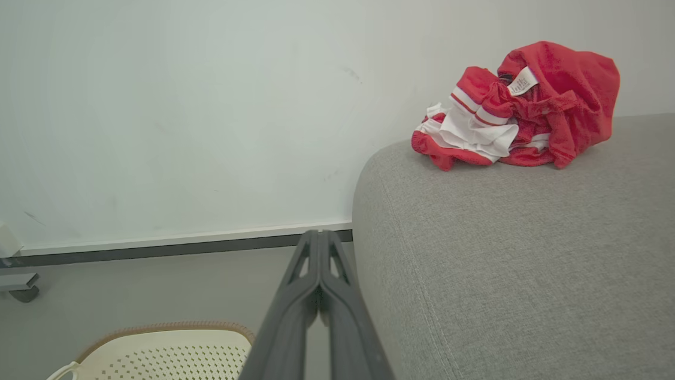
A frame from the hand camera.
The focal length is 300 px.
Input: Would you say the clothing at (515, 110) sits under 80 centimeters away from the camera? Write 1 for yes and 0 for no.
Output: 1
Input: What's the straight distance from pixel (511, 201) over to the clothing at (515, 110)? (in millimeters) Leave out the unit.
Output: 120
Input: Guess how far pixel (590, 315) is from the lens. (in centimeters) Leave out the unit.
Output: 20.2
